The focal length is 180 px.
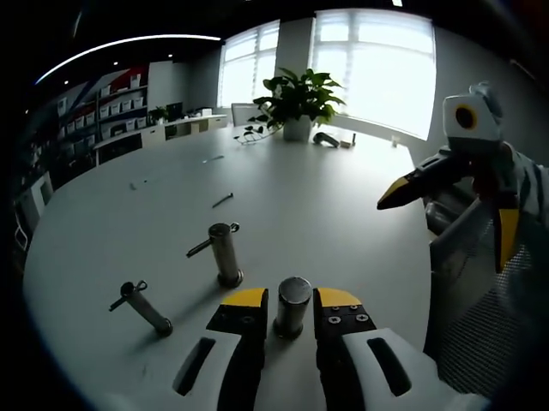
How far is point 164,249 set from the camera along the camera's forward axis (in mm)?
189

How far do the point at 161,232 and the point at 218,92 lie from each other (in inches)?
168.54

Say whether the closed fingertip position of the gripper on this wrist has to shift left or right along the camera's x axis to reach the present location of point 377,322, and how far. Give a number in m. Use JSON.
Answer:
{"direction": "right", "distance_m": 0.083}

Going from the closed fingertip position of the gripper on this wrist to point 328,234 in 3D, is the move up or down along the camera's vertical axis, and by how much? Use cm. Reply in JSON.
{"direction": "up", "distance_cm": 2.4}

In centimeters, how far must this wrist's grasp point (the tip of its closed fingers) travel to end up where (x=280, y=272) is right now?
7.3

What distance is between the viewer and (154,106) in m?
3.148

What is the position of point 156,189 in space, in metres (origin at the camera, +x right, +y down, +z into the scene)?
(-0.286, -0.044, 0.319)

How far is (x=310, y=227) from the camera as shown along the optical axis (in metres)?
0.260

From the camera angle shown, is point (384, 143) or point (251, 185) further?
point (384, 143)

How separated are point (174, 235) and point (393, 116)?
2.459 metres

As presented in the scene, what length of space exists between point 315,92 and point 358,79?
1.840 meters

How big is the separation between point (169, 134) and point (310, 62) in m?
2.973

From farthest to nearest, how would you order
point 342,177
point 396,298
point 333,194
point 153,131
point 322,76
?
1. point 153,131
2. point 322,76
3. point 342,177
4. point 333,194
5. point 396,298

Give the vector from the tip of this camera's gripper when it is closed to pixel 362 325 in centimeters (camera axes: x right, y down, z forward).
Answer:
(3.1, -0.4, -4.7)

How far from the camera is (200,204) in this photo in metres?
0.285

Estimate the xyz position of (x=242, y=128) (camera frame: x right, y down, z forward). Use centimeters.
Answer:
(-31.4, -55.8, 112.9)

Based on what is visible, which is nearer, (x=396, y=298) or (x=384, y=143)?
(x=396, y=298)

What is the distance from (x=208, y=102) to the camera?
354.1 cm

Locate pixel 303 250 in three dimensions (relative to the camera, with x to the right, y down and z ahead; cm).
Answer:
(1.8, 5.0, 21.9)

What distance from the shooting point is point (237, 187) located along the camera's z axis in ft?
1.129

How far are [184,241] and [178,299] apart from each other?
88 millimetres

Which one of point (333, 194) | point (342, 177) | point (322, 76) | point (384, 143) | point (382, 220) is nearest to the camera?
point (382, 220)

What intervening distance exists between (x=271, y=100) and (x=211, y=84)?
400.9 cm

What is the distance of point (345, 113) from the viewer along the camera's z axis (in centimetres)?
213.7

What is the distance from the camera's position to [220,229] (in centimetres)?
13.9

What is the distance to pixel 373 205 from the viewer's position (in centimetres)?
33.4
